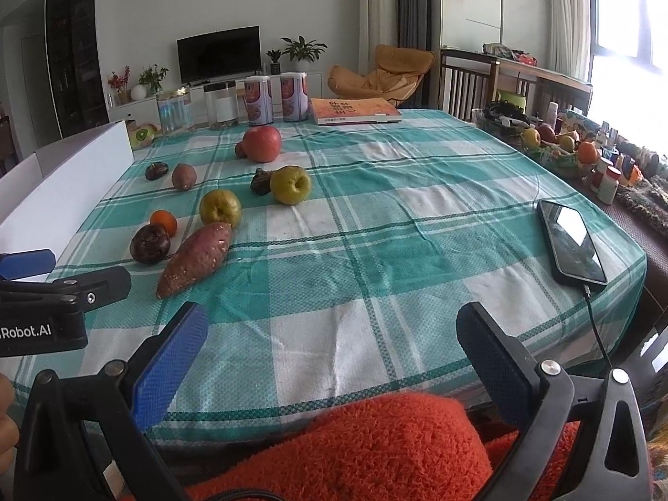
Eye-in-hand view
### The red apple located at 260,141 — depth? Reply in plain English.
The red apple located at 260,141 has a depth from the camera of 454 millimetres.

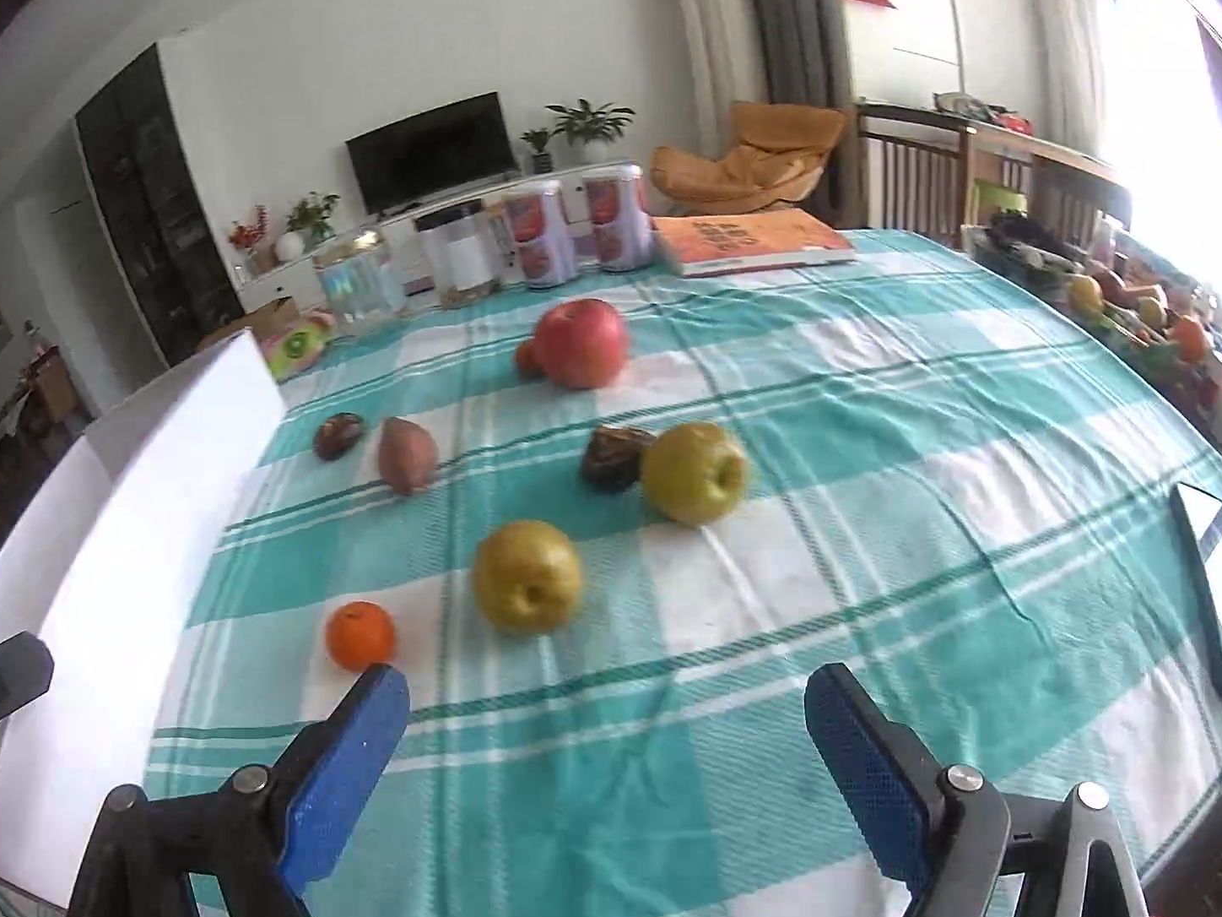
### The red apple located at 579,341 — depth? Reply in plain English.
The red apple located at 579,341 has a depth from the camera of 329 millimetres.

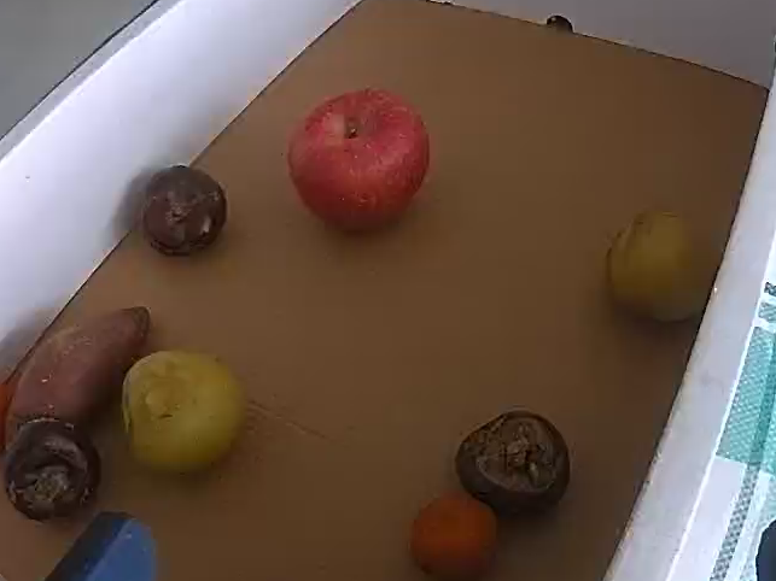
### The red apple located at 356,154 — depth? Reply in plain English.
The red apple located at 356,154 has a depth from the camera of 319 millimetres.

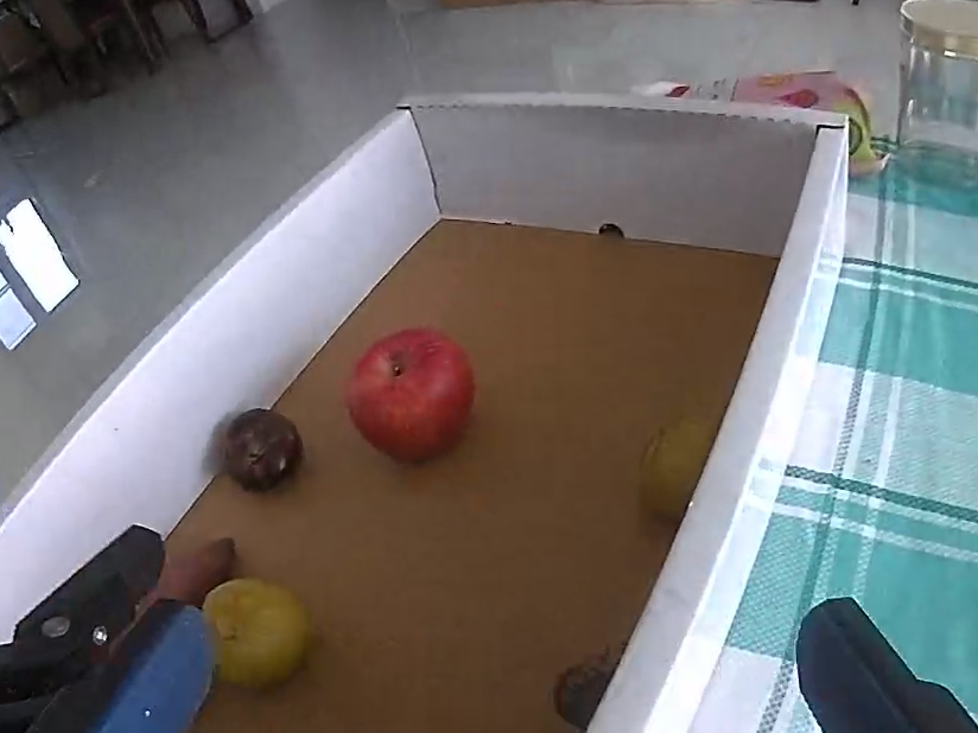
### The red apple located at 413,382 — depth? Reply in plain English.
The red apple located at 413,382 has a depth from the camera of 348 millimetres.

